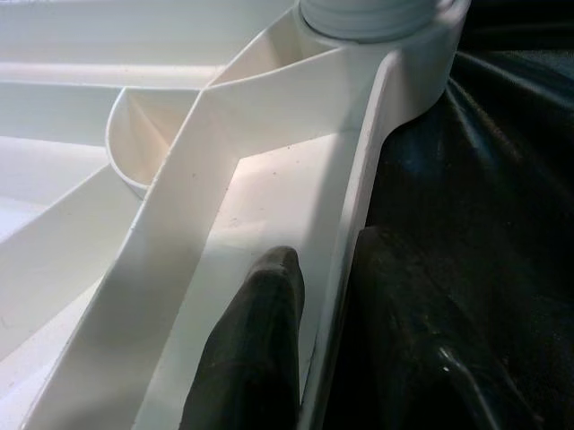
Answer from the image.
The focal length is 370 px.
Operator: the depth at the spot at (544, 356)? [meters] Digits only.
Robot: 0.087
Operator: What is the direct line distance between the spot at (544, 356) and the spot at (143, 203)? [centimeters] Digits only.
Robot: 11.6
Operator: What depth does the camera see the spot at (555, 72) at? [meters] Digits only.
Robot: 0.131
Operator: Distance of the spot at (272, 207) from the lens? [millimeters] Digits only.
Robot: 137
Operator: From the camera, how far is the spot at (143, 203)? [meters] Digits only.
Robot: 0.114
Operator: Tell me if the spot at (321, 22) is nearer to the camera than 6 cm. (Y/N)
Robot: N
